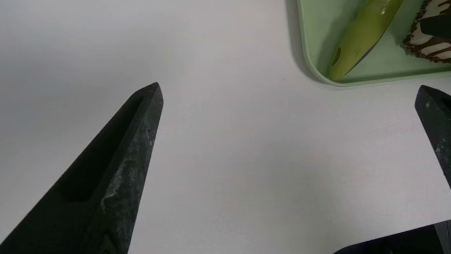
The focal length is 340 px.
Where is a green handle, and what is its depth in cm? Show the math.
Pixel: (364, 31)
Edge pixels: (358, 14), (385, 31)
Size in pixels = √((385 - 358)² + (31 - 14)²) = 32 px
True size ≈ 2.6 cm
Depth = focal length · true size / size in pixels = 340 · 2.6 / 32 = 27.6 cm
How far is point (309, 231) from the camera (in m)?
0.295
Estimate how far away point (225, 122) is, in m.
0.279
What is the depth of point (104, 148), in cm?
9.0
